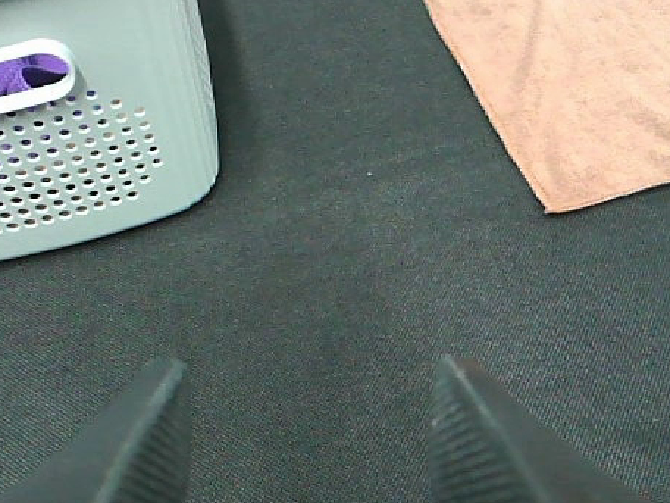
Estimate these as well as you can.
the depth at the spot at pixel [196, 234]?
I'd say 17.8 in.
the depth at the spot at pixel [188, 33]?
I'd say 15.1 in.
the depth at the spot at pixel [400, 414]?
I'd say 14.9 in.
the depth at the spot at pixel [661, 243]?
I'd say 17.3 in.
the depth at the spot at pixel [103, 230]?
I'd say 17.3 in.
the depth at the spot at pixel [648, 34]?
I'd say 21.9 in.
